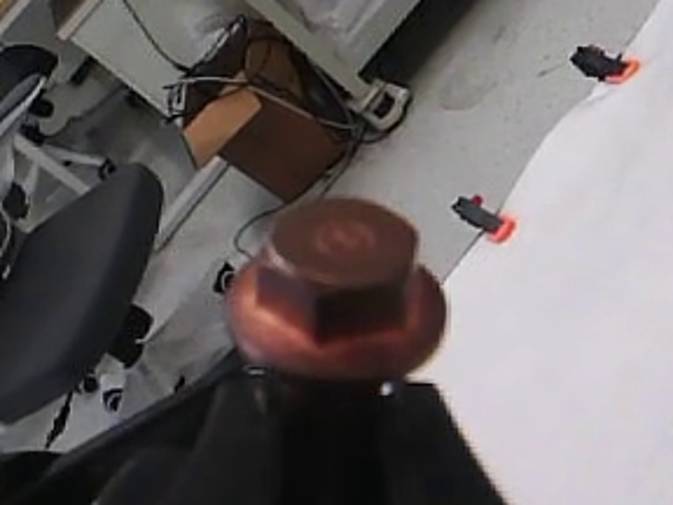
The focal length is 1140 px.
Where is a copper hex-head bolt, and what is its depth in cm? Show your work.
Pixel: (337, 300)
Endpoints: (232, 289), (440, 289)
Apparent size = 440 − 232 = 208 px
Real size ≈ 1.8 cm
Depth = focal length × real size ÷ apparent size = 1140 × 1.8 ÷ 208 = 9.9 cm
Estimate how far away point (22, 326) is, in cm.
208.2
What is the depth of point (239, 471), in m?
0.095
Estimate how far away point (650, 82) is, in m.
0.717
